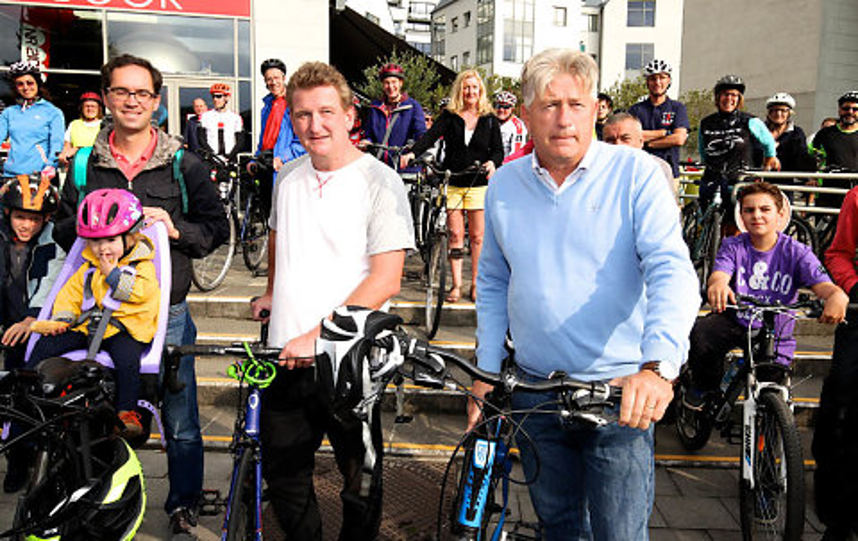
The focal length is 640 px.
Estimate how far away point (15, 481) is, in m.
3.746
